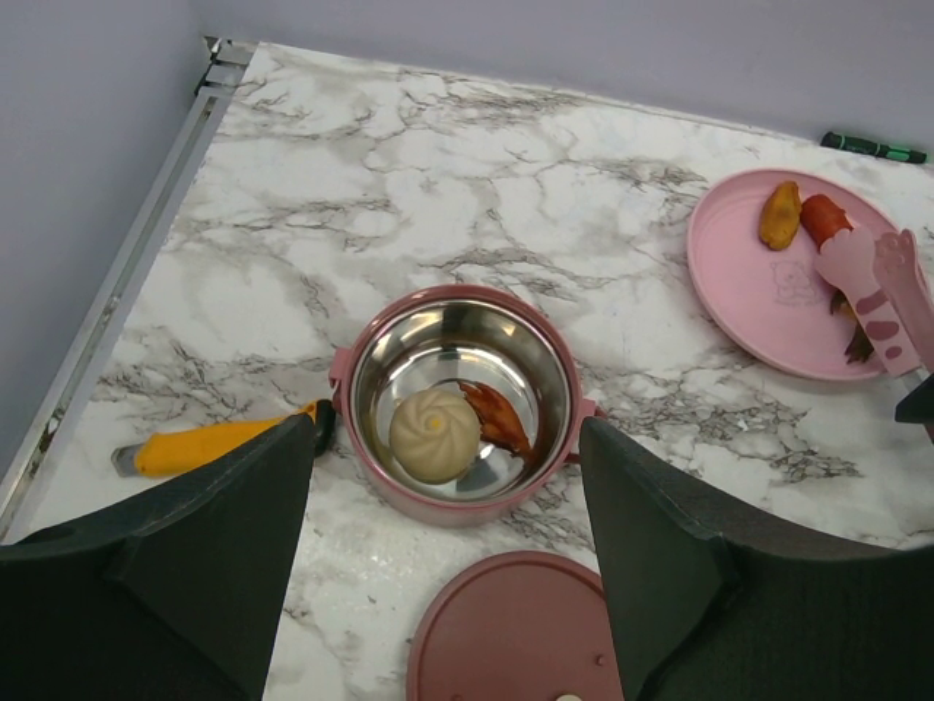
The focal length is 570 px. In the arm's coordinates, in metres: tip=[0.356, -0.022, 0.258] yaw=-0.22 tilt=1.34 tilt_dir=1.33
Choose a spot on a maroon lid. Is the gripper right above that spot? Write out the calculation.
Maroon lid: pixel (517, 628)
Going straight down, the gripper lands at: (424, 558)
Offset right in the image ~ 0.057 m
Offset up in the image ~ -0.041 m
Image right, in the arm's axes = (cos(yaw), sin(yaw)) = (cos(-0.22), sin(-0.22)) = (0.976, -0.218)
Image up, in the arm's axes = (-sin(yaw), cos(yaw)) = (0.218, 0.976)
Move = offset right * image right + offset up * image up = 0.057 * (0.976, -0.218) + (-0.041) * (0.218, 0.976) = (0.047, -0.052) m
New position = tip + move = (0.356, -0.022) + (0.047, -0.052) = (0.403, -0.074) m
Length of the move = sqrt(0.047**2 + (-0.052)**2) = 0.070 m
Lined up (within 0.02 m)? 0.070 >= 0.02, so no
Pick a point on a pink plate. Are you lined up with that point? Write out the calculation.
Pink plate: pixel (766, 298)
Going straight down, the gripper lands at: (424, 558)
Offset right in the image ~ 0.271 m
Offset up in the image ~ 0.202 m
Image right, in the arm's axes = (cos(yaw), sin(yaw)) = (cos(-0.22), sin(-0.22)) = (0.976, -0.218)
Image up, in the arm's axes = (-sin(yaw), cos(yaw)) = (0.218, 0.976)
Move = offset right * image right + offset up * image up = 0.271 * (0.976, -0.218) + 0.202 * (0.218, 0.976) = (0.309, 0.138) m
New position = tip + move = (0.356, -0.022) + (0.309, 0.138) = (0.665, 0.116) m
Length of the move = sqrt(0.309**2 + 0.138**2) = 0.338 m
Lined up (within 0.02 m)? 0.338 >= 0.02, so no
